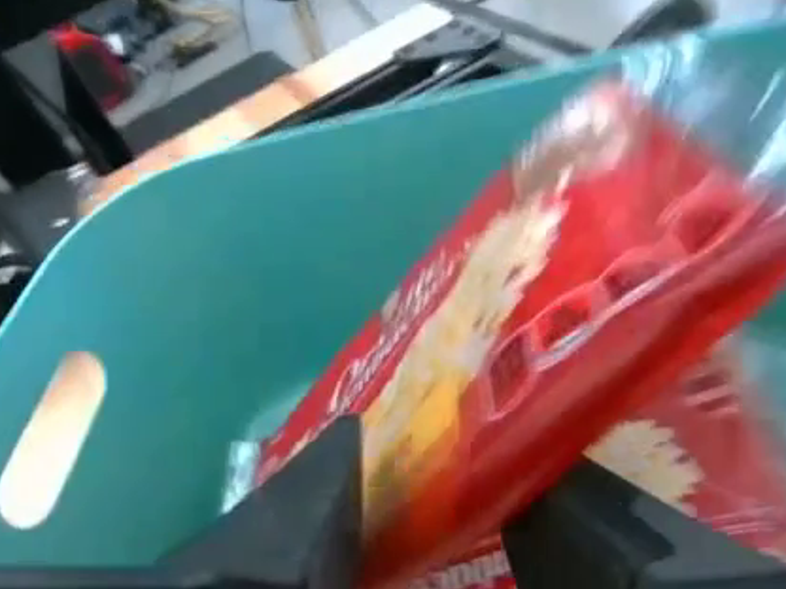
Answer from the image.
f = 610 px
**Left or right of the gripper: the basket located at (210, 291)? Answer in JSON.**
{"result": "left"}

